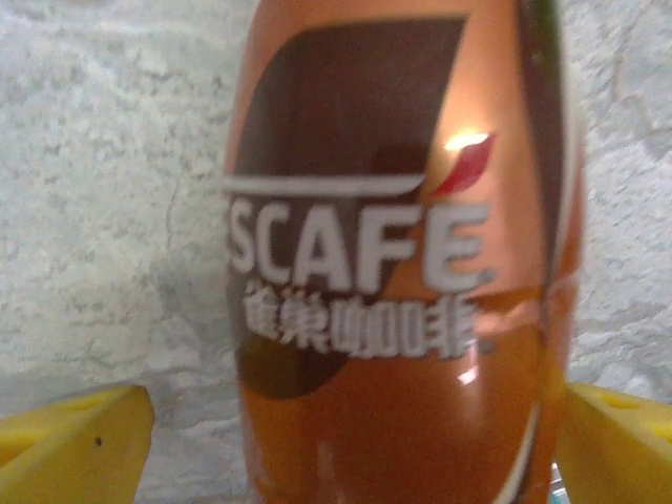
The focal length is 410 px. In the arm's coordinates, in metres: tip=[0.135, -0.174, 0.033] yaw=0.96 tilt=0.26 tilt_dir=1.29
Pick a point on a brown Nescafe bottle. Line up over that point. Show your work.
Brown Nescafe bottle: at (402, 179)
Going straight down, the gripper lands at: (326, 349)
Offset right in the image ≈ -0.001 m
Offset up in the image ≈ 0.057 m
Image right, in the arm's axes = (cos(yaw), sin(yaw)) = (cos(0.96), sin(0.96)) = (0.574, 0.819)
Image up, in the arm's axes = (-sin(yaw), cos(yaw)) = (-0.819, 0.574)
Move = offset right × image right + offset up × image up = -0.001 × (0.574, 0.819) + 0.057 × (-0.819, 0.574) = (-0.047, 0.032) m
Target = tip + move = (0.135, -0.174) + (-0.047, 0.032) = (0.088, -0.142) m
Length of the move = √((-0.047)² + 0.032²) = 0.057 m
Lined up already (within 0.02 m)? 0.057 ≥ 0.02, so no
